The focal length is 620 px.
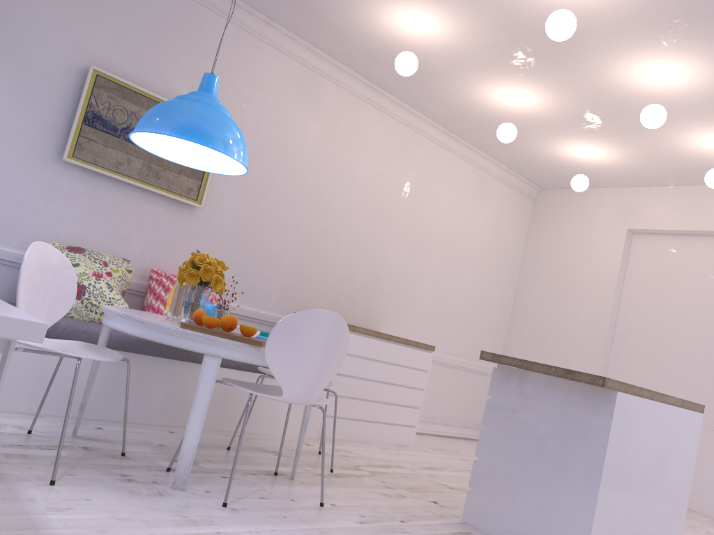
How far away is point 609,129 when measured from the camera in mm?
5172

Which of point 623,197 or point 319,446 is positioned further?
point 623,197

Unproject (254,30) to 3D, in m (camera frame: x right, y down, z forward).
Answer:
(-0.77, -1.78, 4.64)

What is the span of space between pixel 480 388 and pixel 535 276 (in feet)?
4.61

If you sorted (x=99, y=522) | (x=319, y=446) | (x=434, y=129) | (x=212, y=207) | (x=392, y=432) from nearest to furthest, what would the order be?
1. (x=99, y=522)
2. (x=319, y=446)
3. (x=212, y=207)
4. (x=392, y=432)
5. (x=434, y=129)

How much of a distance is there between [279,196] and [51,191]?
167cm

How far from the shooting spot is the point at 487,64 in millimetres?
4556

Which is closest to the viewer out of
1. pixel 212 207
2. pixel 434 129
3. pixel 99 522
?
pixel 99 522

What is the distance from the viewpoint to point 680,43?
3735 mm

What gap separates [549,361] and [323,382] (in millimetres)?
4474

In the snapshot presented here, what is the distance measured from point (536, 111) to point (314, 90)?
185 centimetres

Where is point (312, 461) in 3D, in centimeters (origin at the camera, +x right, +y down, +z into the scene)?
(-26, 113, 361)

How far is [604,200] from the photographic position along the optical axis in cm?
658

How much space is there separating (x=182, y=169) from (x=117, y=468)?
90.8 inches

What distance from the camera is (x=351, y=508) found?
283 centimetres

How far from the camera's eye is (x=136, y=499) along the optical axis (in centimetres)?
226

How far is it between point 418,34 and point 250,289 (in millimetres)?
2252

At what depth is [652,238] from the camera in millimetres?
6238

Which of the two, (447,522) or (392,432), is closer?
(447,522)

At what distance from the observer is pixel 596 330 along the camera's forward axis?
20.6 ft

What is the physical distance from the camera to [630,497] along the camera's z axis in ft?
9.30

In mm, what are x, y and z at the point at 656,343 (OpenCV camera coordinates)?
(2885, 736, 5957)

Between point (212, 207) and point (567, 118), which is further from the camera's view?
point (567, 118)
